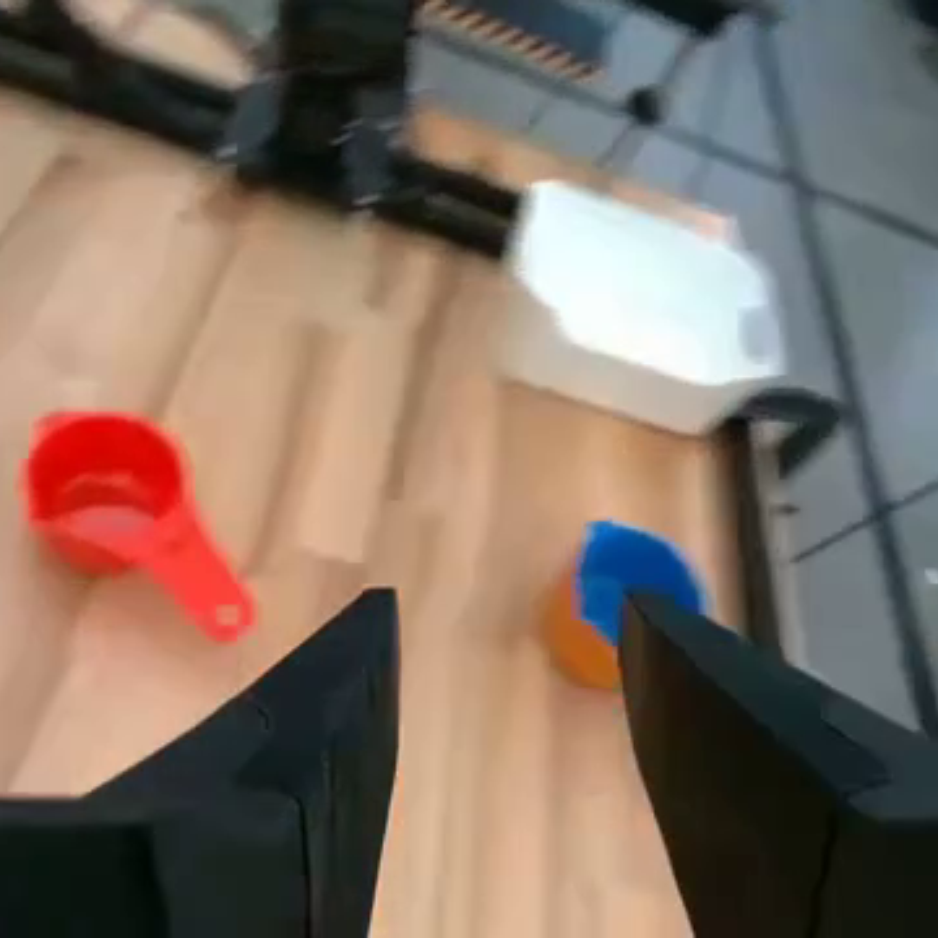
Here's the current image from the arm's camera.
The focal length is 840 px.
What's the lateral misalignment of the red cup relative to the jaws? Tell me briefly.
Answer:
It's 19.1 centimetres to the left.
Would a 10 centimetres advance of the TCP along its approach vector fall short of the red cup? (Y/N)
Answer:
Y
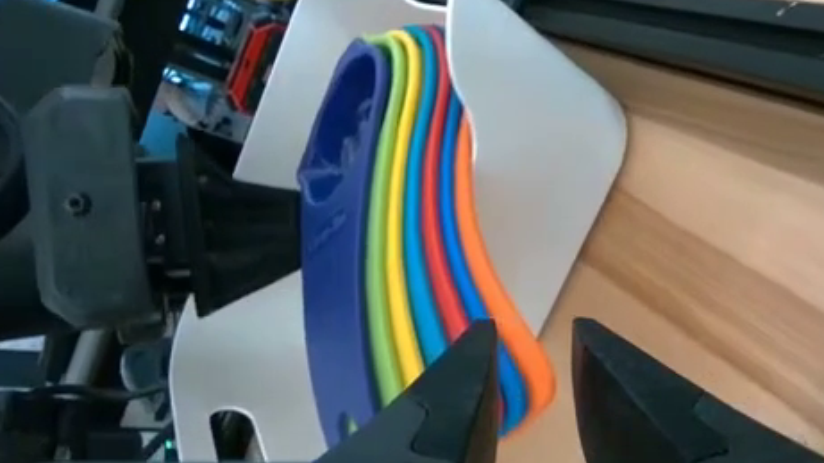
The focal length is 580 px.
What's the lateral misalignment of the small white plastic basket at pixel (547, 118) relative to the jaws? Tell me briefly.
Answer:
It's 0.8 centimetres to the right.
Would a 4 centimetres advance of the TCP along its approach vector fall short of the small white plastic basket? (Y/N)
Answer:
Y
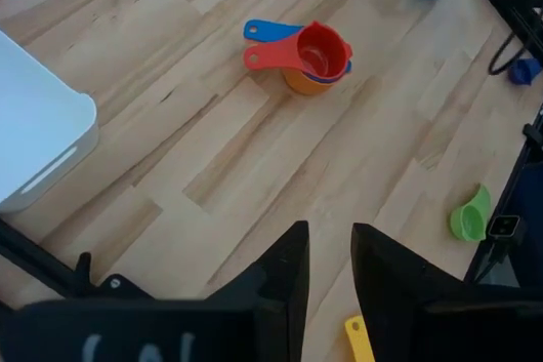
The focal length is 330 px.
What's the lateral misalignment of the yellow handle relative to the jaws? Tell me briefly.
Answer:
It's 5.8 centimetres to the right.
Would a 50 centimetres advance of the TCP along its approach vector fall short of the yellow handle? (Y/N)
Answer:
N
